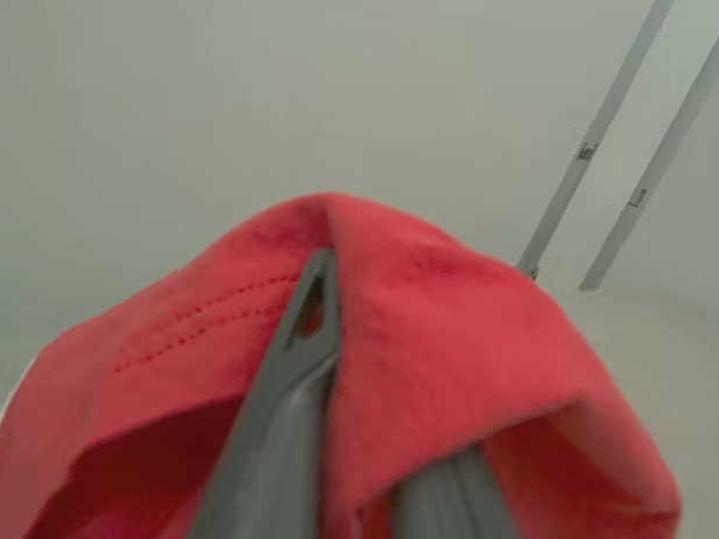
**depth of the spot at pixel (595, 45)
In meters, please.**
0.949

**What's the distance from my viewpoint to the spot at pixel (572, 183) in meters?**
1.138

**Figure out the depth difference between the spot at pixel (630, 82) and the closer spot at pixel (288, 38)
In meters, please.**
0.479

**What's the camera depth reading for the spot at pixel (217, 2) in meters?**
0.527

